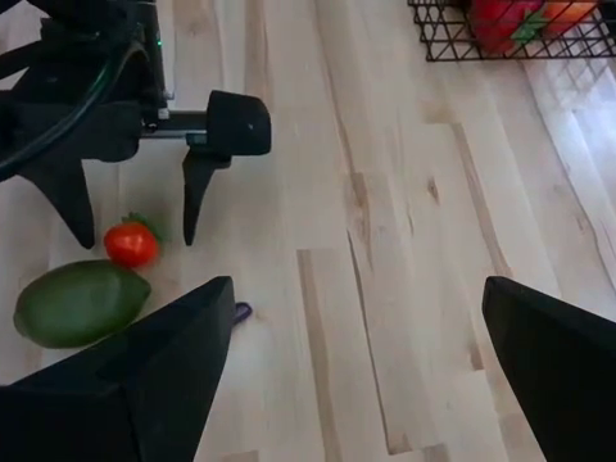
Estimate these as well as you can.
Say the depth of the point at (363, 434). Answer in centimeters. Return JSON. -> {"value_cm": 28.8}
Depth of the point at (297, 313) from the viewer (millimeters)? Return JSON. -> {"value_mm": 313}
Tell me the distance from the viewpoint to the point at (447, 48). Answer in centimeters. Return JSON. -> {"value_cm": 42.4}
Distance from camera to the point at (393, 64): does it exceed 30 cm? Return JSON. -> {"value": true}
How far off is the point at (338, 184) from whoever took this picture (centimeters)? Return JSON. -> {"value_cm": 35.6}
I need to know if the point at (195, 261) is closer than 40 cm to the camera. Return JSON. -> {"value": true}
